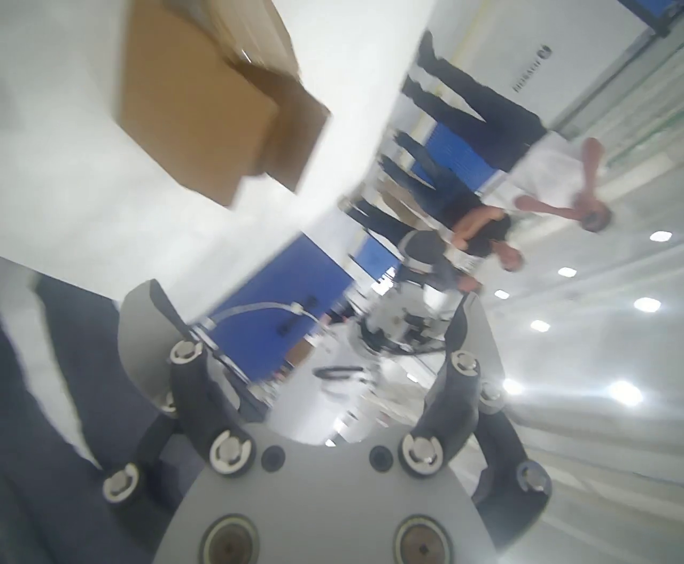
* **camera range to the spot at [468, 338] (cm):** 10
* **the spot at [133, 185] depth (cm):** 22
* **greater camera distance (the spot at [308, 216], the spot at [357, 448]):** spot at [308, 216]
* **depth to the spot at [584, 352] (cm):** 398
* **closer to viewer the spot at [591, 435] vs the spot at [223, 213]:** spot at [223, 213]
